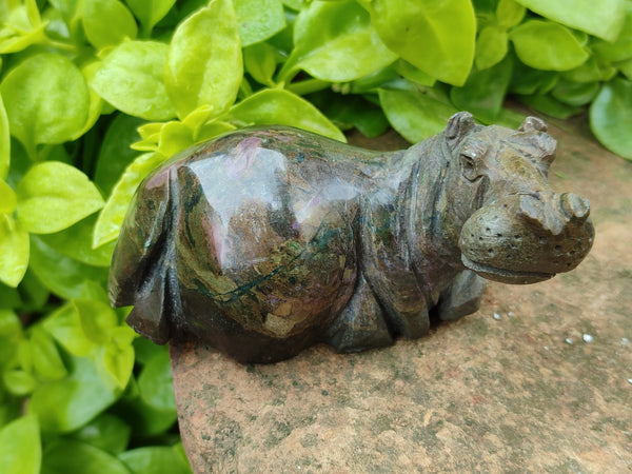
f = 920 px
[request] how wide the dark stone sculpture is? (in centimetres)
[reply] Around 5.2 centimetres, I'd say.
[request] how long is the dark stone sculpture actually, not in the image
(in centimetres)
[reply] Estimated 11.8 centimetres.
